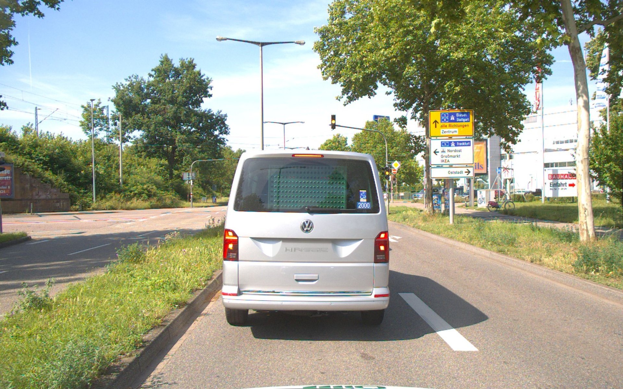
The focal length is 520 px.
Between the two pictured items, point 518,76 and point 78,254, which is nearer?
point 78,254

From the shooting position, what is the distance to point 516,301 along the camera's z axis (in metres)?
7.54

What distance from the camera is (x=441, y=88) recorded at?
2474 cm

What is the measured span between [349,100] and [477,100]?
20.1 ft

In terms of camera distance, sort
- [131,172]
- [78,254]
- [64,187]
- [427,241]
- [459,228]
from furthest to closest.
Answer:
[131,172] → [64,187] → [459,228] → [427,241] → [78,254]

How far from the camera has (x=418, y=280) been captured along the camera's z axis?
939 cm

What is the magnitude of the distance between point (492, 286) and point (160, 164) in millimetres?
76228

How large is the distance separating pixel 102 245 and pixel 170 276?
36.4ft

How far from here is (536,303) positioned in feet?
24.5

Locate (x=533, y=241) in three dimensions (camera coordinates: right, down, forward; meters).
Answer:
(6.27, 1.39, 15.14)

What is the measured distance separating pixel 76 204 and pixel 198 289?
153 ft

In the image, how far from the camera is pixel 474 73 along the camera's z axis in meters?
22.0

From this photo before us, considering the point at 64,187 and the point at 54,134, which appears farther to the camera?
the point at 54,134

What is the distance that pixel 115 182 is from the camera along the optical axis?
55812mm

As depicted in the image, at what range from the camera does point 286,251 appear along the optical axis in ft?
17.7

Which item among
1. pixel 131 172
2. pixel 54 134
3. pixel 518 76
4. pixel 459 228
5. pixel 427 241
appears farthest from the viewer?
pixel 131 172

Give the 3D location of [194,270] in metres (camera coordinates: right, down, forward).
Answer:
(-1.97, 1.22, 8.45)

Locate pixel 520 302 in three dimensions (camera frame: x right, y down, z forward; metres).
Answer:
(2.94, 1.53, 7.56)

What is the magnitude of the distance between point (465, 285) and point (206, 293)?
4.34 meters

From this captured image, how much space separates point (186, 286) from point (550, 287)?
5930mm

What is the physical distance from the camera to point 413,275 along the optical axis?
9.91 metres

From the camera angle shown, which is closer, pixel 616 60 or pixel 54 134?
pixel 616 60

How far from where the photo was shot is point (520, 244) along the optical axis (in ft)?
46.9
